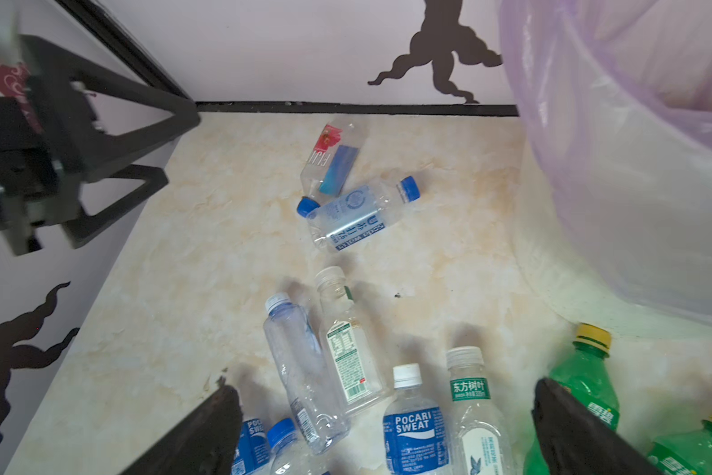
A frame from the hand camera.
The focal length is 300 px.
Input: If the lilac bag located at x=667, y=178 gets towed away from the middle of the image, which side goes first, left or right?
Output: Right
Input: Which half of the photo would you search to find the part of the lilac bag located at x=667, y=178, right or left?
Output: Right
